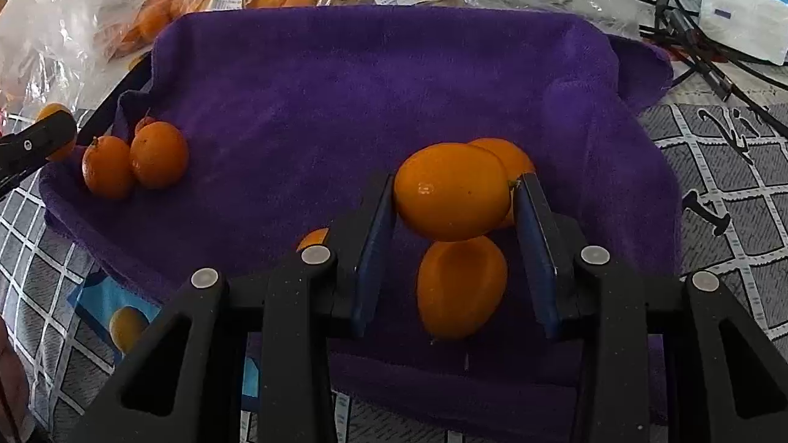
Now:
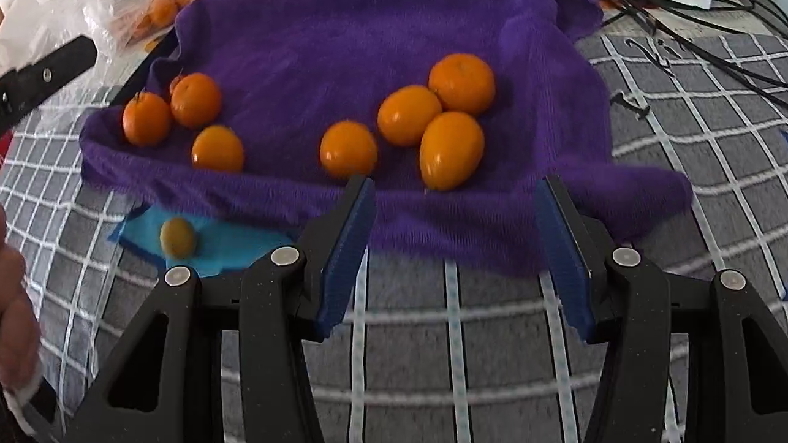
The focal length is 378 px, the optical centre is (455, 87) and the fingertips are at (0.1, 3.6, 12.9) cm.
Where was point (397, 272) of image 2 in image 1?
[386, 434]
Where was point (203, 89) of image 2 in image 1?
[164, 145]
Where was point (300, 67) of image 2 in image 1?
[287, 120]
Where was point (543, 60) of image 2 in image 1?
[601, 143]
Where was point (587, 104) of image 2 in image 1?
[654, 208]
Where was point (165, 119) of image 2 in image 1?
[124, 173]
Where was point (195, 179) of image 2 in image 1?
[153, 259]
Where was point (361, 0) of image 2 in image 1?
[369, 35]
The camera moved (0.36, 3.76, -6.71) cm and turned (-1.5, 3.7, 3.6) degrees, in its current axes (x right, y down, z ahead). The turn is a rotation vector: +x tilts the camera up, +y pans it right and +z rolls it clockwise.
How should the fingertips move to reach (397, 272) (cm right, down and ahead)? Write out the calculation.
In image 1: (386, 434)
Lens distortion: too large to triangulate
Estimated depth ≈ 16.1 cm
Right of the camera ≈ -2.7 cm
Down from the camera ≈ 8.7 cm
Offset = (right, down, depth) - fingertips = (-2.7, 8.7, 16.1) - (0.1, 3.6, 12.9) = (-2.8, 5.1, 3.2) cm
Between the fingers? no
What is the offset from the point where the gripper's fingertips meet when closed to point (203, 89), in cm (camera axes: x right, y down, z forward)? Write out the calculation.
In image 1: (164, 145)
Lens distortion: too large to triangulate
Estimated depth ≈ 22.3 cm
Right of the camera ≈ -17.7 cm
Down from the camera ≈ 0.2 cm
Offset = (right, down, depth) - fingertips = (-17.7, 0.2, 22.3) - (0.1, 3.6, 12.9) = (-17.8, -3.4, 9.4) cm
Between the fingers? no
